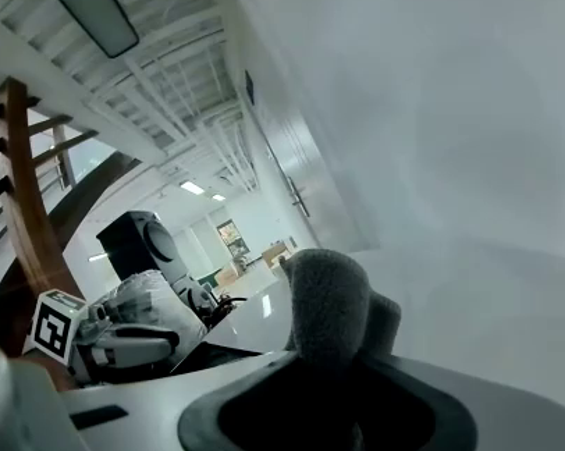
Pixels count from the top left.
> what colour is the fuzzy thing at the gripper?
It's dark grey.
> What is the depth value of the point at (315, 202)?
Approx. 1.252 metres.
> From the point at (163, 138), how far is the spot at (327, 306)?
Approx. 3.399 metres.
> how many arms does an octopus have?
eight
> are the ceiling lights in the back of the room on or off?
on
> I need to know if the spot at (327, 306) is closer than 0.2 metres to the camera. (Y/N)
Y.
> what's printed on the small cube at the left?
black and white square marker
